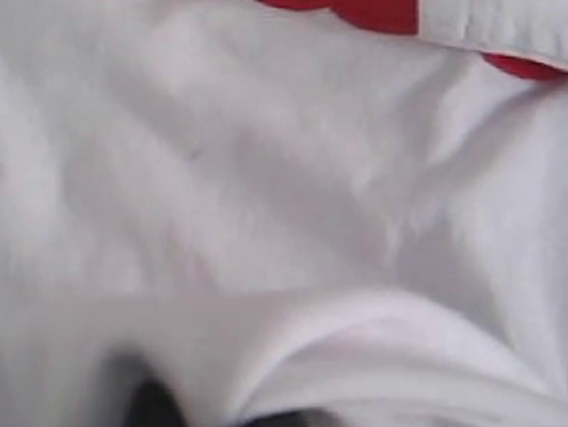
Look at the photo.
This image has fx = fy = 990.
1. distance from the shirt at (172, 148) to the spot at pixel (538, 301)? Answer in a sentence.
Between the shirt at (172, 148) and the spot at pixel (538, 301), the distance is 11.8 cm.
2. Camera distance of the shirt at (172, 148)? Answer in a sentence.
The shirt at (172, 148) appears at a camera distance of 30.9 cm.
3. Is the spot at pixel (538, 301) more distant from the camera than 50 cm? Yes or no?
no
